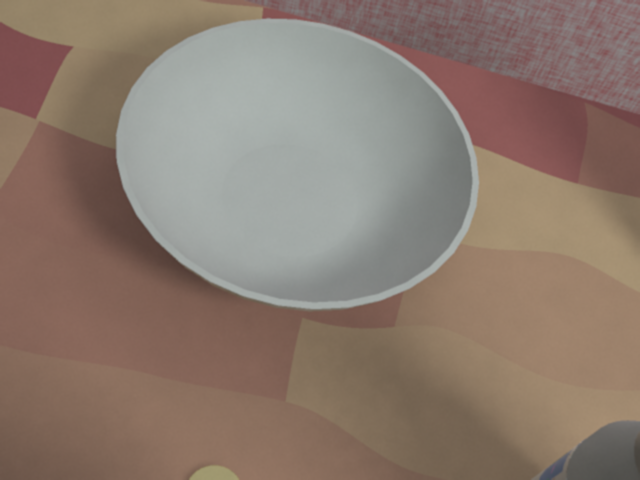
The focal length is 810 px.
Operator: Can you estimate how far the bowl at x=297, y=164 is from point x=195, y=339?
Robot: 0.109 m.
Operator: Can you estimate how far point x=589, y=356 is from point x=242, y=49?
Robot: 0.226 m.
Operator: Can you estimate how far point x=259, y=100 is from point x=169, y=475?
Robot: 0.194 m.
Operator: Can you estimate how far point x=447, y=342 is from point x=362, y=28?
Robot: 0.352 m.
